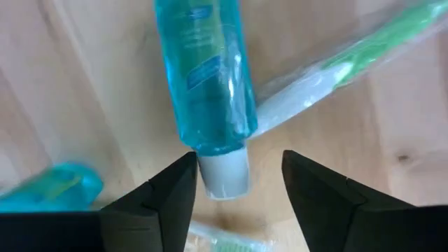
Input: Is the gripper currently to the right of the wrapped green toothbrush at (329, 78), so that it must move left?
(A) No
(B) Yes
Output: (A) No
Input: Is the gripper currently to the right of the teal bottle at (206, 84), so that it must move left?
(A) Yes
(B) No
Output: (A) Yes
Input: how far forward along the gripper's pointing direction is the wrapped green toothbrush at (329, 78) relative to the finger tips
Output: 0.8 centimeters
